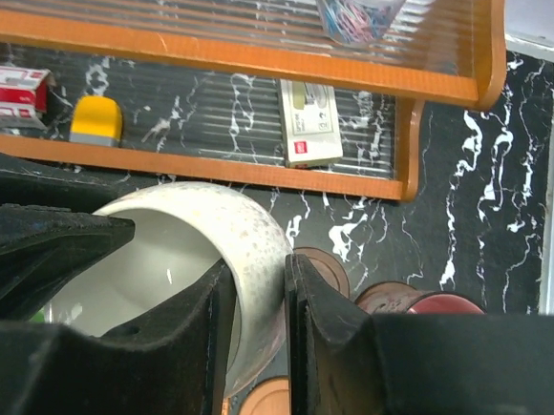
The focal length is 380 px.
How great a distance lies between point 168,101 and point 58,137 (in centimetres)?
12.0

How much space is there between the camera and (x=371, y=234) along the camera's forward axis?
0.408 meters

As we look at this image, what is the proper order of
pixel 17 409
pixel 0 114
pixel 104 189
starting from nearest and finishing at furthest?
pixel 17 409, pixel 104 189, pixel 0 114

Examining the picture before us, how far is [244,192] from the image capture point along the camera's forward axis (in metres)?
0.407

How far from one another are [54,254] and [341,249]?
1.045ft

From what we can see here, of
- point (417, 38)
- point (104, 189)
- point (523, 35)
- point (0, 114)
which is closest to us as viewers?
point (104, 189)

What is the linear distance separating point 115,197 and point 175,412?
0.100m

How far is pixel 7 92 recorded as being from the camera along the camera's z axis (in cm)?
36.4

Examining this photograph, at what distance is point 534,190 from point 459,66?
23.8cm

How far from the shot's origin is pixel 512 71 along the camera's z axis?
0.469 meters

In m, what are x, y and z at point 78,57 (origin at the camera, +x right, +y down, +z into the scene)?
(-0.219, -0.166, 0.419)

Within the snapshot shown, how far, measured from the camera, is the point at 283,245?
0.154 m

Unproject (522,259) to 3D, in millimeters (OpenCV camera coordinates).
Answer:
(279, 60, 418)

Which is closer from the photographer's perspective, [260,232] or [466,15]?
[260,232]

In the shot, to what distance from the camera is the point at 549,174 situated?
0.447m

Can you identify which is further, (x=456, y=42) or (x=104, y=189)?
(x=456, y=42)

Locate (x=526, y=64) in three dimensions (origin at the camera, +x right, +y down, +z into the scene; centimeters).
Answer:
(31.7, -18.2, 47.3)

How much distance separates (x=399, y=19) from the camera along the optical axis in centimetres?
28.4

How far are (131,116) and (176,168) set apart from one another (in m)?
0.088

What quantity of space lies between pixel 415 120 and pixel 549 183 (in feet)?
0.658

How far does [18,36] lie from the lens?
251 mm

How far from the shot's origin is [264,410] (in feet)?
1.162

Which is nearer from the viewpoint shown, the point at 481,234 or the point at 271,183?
the point at 271,183
